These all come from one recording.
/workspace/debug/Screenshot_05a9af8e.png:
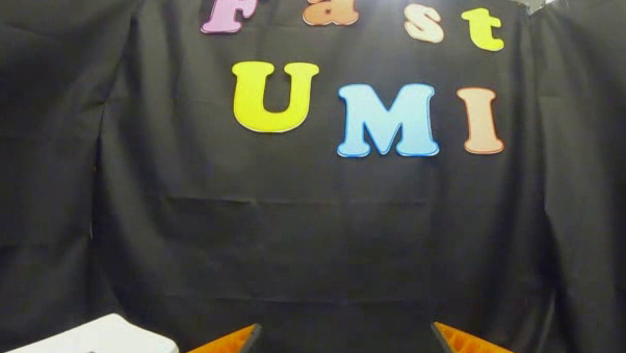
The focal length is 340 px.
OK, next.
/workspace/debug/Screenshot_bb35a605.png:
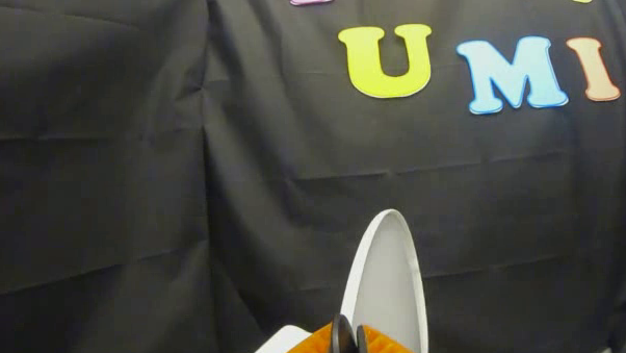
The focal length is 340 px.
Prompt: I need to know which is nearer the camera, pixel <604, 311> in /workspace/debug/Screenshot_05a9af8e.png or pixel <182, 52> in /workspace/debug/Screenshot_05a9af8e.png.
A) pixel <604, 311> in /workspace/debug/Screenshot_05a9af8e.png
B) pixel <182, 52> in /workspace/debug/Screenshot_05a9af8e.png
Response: A

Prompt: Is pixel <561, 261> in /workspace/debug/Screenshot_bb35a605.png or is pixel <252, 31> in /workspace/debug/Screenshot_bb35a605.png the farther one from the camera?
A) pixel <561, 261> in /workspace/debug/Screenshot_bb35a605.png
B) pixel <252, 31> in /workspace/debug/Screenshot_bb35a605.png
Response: B

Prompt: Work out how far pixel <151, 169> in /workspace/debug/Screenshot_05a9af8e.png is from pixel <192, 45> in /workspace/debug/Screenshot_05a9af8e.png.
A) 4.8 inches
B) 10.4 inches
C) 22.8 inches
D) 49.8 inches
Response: C

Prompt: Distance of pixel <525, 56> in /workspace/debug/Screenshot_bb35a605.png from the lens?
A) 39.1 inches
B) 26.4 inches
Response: A

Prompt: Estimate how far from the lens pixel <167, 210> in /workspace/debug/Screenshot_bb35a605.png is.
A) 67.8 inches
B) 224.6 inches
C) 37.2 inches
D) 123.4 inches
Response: C

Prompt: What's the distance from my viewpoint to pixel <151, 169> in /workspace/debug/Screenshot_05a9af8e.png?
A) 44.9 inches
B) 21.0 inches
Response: A

